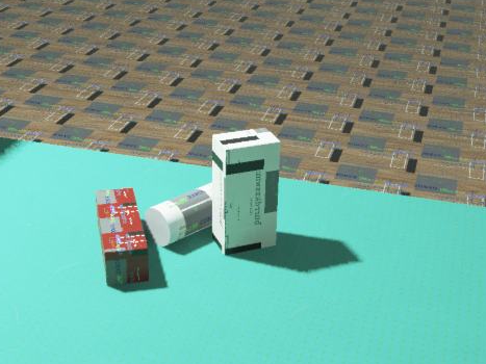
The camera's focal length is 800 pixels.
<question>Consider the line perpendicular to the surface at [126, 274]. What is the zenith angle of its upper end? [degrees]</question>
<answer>90</answer>
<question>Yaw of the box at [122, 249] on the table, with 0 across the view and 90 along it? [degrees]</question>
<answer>77</answer>
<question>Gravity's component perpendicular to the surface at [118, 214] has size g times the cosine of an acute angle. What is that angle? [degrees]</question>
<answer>0</answer>
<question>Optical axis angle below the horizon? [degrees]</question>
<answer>27</answer>
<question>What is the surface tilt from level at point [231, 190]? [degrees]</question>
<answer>90</answer>
